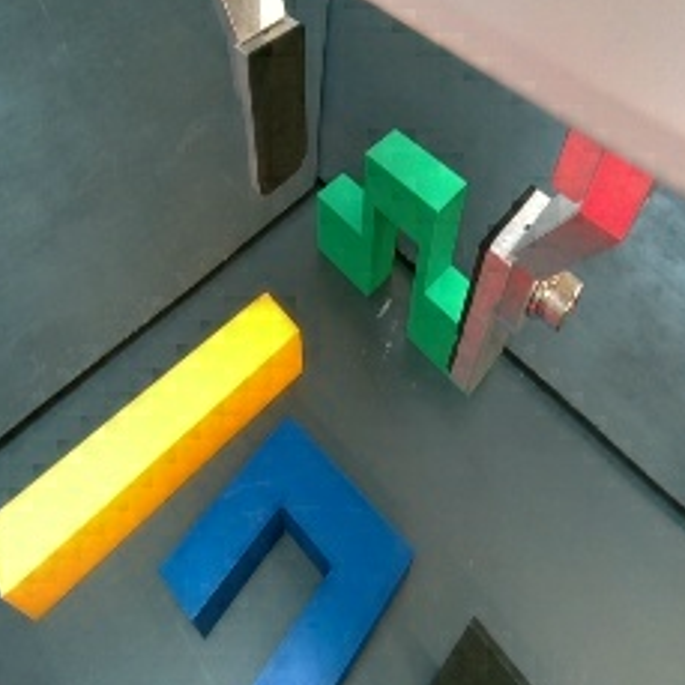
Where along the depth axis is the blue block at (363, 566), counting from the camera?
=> 252 mm.
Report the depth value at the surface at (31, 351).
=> 315 mm.
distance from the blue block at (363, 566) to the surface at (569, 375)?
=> 182 mm.
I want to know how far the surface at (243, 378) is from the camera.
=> 299 mm.
